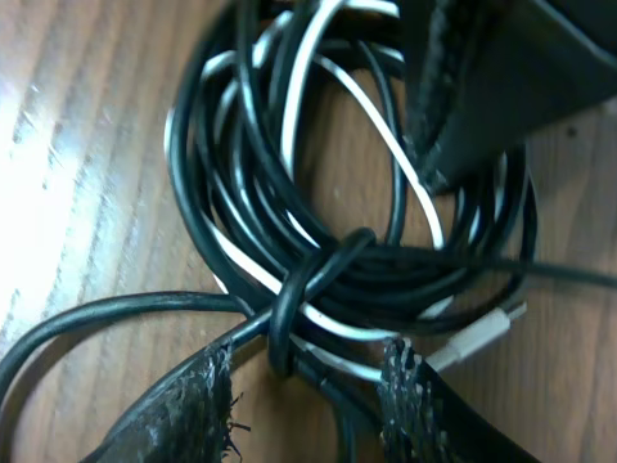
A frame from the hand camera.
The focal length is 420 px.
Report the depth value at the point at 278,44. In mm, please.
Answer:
126 mm.
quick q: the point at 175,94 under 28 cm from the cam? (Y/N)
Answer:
Y.
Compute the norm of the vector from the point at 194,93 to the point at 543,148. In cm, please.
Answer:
12.6 cm.
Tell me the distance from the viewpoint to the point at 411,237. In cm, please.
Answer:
14.0 cm.
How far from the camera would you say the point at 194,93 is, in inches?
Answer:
4.7 in.
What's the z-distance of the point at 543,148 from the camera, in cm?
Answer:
15.6 cm.
